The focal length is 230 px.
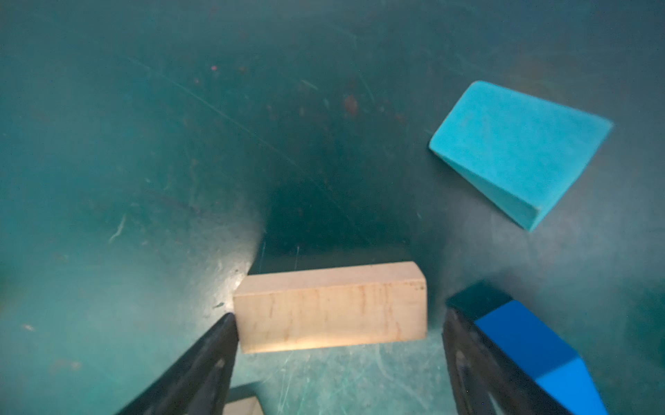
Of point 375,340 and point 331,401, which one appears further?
point 331,401

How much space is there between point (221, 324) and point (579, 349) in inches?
6.30

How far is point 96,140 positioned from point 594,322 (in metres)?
0.229

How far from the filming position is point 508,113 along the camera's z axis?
8.0cm

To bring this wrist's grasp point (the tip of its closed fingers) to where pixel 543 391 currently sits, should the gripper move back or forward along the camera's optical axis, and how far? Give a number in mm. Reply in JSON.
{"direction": "back", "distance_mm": 36}

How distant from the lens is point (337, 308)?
0.086 meters

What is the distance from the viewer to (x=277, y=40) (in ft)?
0.290

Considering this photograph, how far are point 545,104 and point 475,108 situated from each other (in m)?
0.020

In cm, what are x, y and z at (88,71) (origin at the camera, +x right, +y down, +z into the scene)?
(-9.6, -4.3, 9.0)

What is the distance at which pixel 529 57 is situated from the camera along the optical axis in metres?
0.089

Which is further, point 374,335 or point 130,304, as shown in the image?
point 130,304

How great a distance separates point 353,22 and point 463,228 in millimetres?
89

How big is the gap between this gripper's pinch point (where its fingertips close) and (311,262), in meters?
0.025

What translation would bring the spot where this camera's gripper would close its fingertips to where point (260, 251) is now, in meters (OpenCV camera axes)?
(-0.031, -0.026, 0.008)

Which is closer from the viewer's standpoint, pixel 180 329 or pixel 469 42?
pixel 469 42

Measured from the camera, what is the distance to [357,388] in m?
0.114

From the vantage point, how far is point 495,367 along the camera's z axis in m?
0.066

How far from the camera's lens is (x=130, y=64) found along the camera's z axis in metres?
0.090

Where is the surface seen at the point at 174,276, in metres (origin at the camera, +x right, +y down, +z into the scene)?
(-0.072, 0.036, 0.104)

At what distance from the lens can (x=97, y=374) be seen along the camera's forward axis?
113mm

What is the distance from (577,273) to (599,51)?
0.281ft

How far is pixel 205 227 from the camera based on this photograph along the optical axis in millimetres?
100

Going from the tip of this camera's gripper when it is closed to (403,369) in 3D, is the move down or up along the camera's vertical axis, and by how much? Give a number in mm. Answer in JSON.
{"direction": "down", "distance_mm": 30}

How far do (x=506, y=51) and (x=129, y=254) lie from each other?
174 millimetres

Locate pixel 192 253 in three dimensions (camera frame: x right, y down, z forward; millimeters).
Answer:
(-63, 26, 103)
